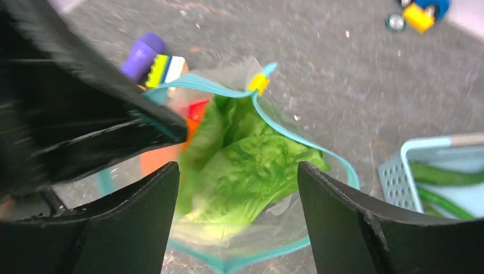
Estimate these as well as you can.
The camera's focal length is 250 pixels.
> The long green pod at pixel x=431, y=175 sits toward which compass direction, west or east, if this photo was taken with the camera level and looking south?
west
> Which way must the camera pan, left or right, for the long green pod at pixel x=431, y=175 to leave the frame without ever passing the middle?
left
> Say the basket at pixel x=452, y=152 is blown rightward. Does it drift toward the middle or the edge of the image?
the edge
